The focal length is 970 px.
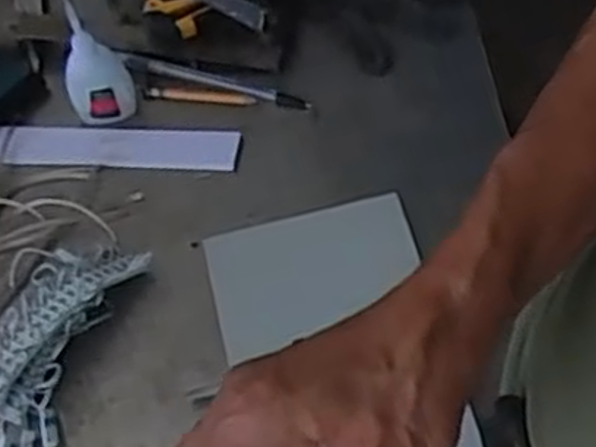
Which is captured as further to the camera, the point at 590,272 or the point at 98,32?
the point at 98,32

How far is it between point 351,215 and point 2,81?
0.966 ft

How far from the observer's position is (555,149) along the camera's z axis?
1.197 feet

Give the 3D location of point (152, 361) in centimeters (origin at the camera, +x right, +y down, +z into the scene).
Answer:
(-9.3, 8.8, 62.8)

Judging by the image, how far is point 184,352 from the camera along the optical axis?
24.83 inches

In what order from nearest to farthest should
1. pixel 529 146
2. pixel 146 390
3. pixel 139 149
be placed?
pixel 529 146 < pixel 146 390 < pixel 139 149

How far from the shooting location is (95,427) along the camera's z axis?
0.604 metres

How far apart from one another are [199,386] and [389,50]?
298 millimetres

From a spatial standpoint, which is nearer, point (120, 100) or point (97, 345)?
point (97, 345)

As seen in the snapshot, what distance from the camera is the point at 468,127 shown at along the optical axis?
0.690m

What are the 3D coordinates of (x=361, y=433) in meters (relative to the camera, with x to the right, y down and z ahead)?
(0.021, 0.069, 0.320)

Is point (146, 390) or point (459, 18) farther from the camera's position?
point (459, 18)

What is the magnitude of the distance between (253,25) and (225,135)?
0.273 ft

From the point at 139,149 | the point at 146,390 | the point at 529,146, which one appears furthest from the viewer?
the point at 139,149

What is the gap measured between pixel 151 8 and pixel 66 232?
192 millimetres

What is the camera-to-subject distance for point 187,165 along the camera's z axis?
70.1 centimetres

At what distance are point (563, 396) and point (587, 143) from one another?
0.322 ft

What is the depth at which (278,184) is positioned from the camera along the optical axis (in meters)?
0.685

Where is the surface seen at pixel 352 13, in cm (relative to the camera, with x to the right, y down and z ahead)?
(4.3, -16.4, 75.3)

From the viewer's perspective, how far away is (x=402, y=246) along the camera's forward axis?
2.191 ft

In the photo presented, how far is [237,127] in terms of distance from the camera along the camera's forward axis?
71.4 cm

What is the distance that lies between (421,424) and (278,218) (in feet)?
1.179

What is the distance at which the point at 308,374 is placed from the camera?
0.327 metres
